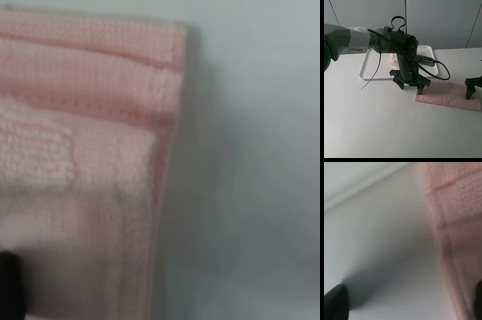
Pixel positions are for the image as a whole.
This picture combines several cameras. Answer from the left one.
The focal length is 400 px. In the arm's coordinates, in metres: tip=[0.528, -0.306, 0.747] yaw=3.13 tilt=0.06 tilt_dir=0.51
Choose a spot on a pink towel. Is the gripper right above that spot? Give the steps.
Pink towel: at (61, 133)
Spot straight below the gripper: (171, 259)
Gap right in the picture ≈ -0.026 m
Gap up in the picture ≈ 0.045 m
Picture right, in the arm's axes = (cos(yaw), sin(yaw)) = (cos(3.13), sin(3.13)) = (-1.000, 0.012)
Picture up, in the arm's axes = (-sin(yaw), cos(yaw)) = (-0.012, -1.000)
Move = gap right × picture right + gap up × picture up = -0.026 × (-1.000, 0.012) + 0.045 × (-0.012, -1.000) = (0.025, -0.045) m
New position = tip + move = (0.528, -0.306) + (0.025, -0.045) = (0.553, -0.351) m
Length of the move = √(0.025² + (-0.045)²) = 0.051 m
Lined up (within 0.02 m)? 0.051 ≥ 0.02, so no
